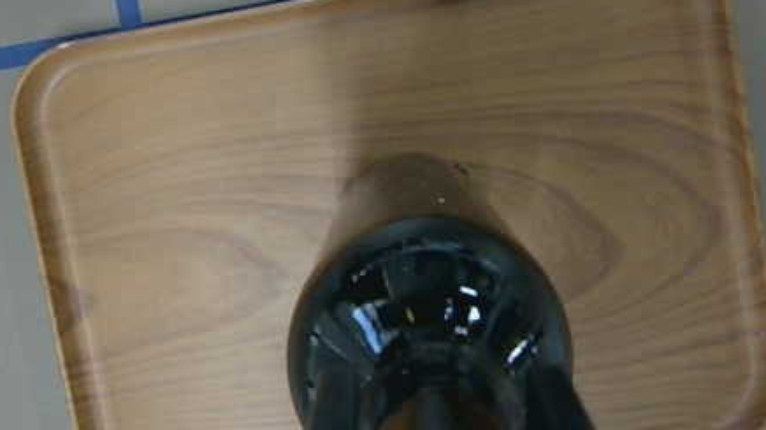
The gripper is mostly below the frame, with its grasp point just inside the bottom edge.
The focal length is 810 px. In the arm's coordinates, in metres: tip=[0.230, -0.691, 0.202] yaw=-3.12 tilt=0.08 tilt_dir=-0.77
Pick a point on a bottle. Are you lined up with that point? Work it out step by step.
Bottle: at (427, 315)
Spot straight below the gripper: (433, 230)
Gap right in the image ≈ -0.002 m
Gap up in the image ≈ 0.016 m, after correcting for the viewing angle (in raw pixels, the point is below the landing spot)
Image right, in the arm's axes = (cos(yaw), sin(yaw)) = (cos(-3.12), sin(-3.12)) = (-1.000, -0.022)
Image up, in the arm's axes = (-sin(yaw), cos(yaw)) = (0.022, -1.000)
Move = gap right × image right + gap up × image up = -0.002 × (-1.000, -0.022) + 0.016 × (0.022, -1.000) = (0.002, -0.016) m
Goal = tip + move = (0.230, -0.691) + (0.002, -0.016) = (0.232, -0.707) m
Distance to move = √(0.002² + (-0.016)²) = 0.016 m
Lined up (within 0.02 m)? 0.016 < 0.02, so yes
